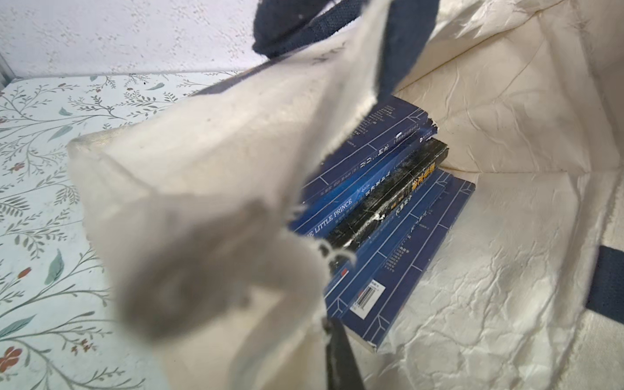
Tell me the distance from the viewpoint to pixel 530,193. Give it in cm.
Maybe 25 cm.
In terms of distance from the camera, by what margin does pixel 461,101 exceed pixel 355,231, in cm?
The gap is 6 cm.
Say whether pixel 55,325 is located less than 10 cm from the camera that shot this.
No
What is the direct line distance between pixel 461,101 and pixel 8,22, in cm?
Somewhere around 65 cm.
